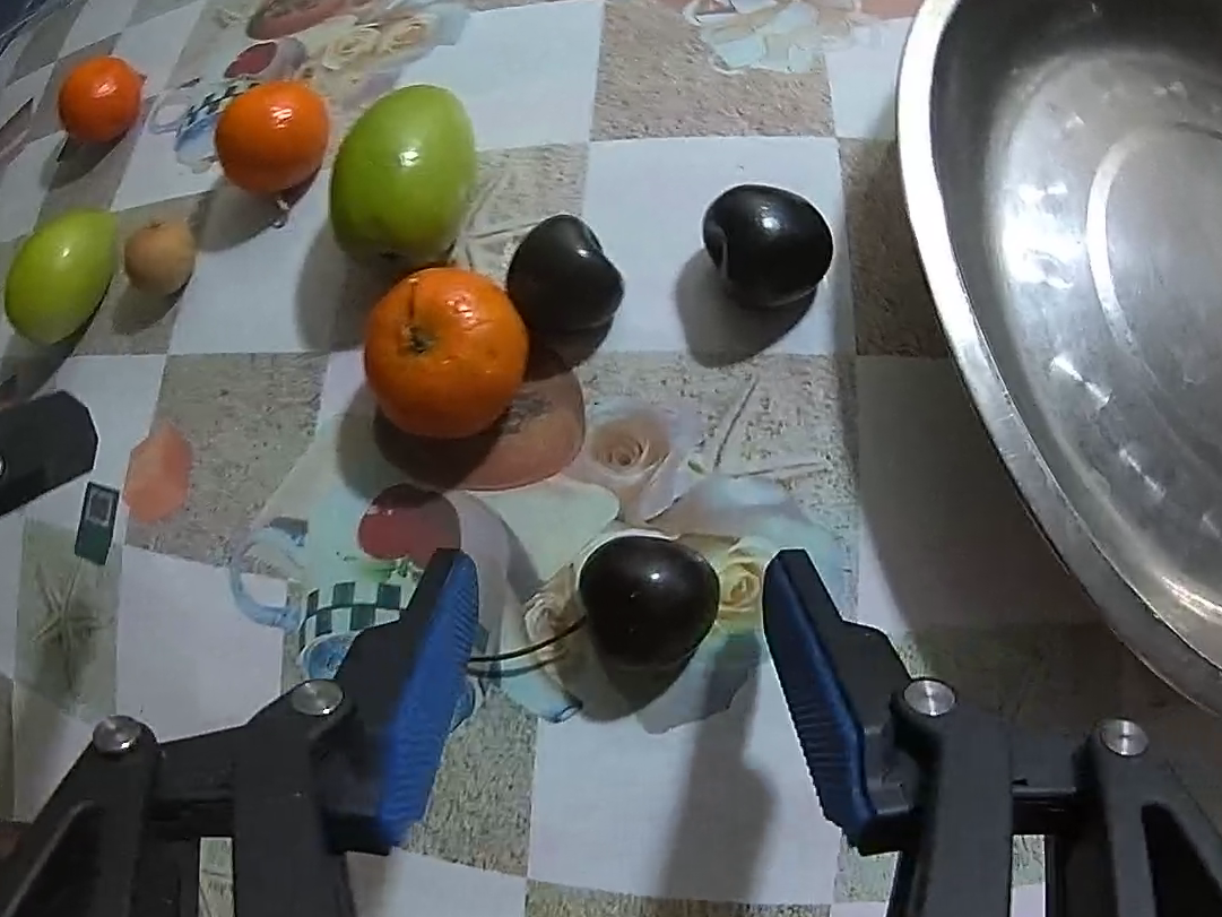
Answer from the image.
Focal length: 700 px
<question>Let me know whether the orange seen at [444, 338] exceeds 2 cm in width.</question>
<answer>yes</answer>
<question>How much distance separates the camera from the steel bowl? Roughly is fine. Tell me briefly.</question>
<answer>Close to 14 cm.</answer>
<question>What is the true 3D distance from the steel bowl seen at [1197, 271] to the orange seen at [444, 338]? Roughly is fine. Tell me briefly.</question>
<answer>Just about 19 cm.</answer>
